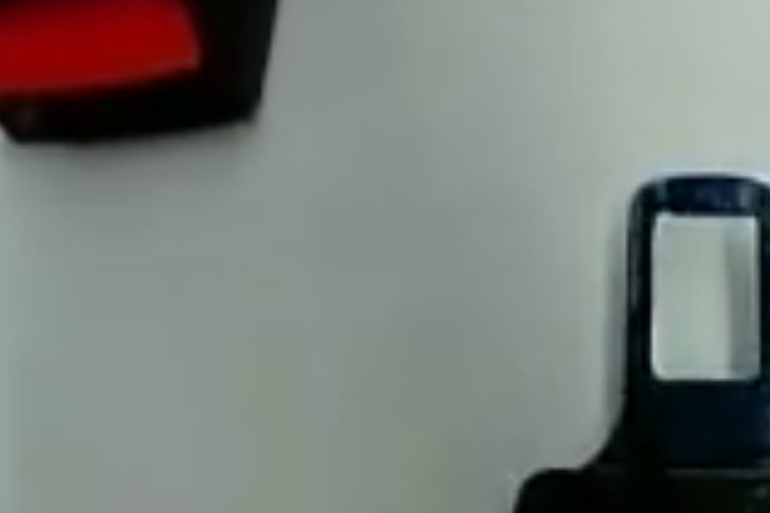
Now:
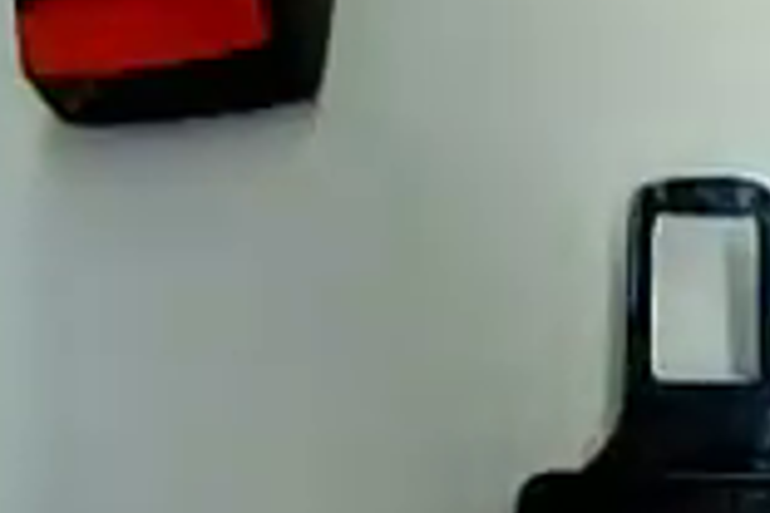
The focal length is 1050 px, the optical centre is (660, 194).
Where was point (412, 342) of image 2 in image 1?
[352, 366]
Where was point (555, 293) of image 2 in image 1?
[495, 317]
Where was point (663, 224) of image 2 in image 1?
moved
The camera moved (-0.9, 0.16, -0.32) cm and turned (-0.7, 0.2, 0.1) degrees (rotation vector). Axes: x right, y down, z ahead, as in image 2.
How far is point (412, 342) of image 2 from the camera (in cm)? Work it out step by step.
Match in image 1: (352, 366)
Lens distortion: too large to triangulate
Estimated depth ≈ 15.4 cm
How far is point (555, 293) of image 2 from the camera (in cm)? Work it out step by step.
Match in image 1: (495, 317)
Lens distortion: small
Corrected for the turn = (495, 317) rotated by (0.7, -0.2, -0.1) degrees = (492, 304)
Shift in x = 492 - 555 = -63 px
Pixels from centre = 492 - 660 = -168 px
Depth = (focal length × move right - pixels from centre × move ahead) / shift = (1050 × (-0.9) - (-168) × (-0.32)) / (-63) = (-945 - 53.76) / (-63) = -998.76 / (-63) = 15.9 cm
